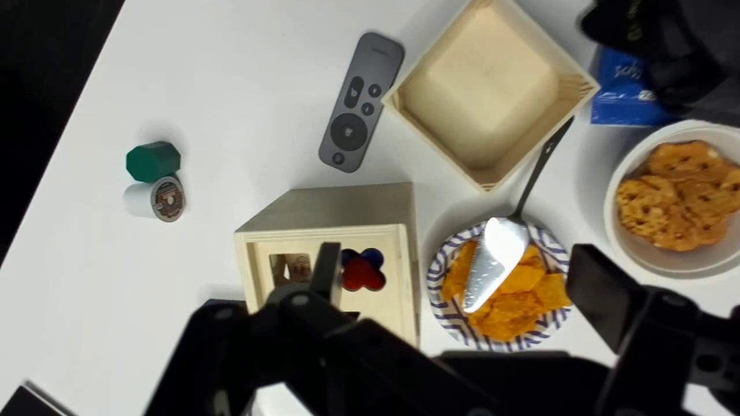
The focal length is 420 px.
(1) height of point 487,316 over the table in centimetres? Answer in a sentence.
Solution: It's 2 cm up.
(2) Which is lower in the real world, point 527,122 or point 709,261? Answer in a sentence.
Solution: Point 527,122 is lower.
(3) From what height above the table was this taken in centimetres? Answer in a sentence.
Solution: It's 45 cm up.
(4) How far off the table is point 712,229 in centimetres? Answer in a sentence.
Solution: Its height is 3 cm.
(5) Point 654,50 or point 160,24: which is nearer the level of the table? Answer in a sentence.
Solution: It's point 160,24.
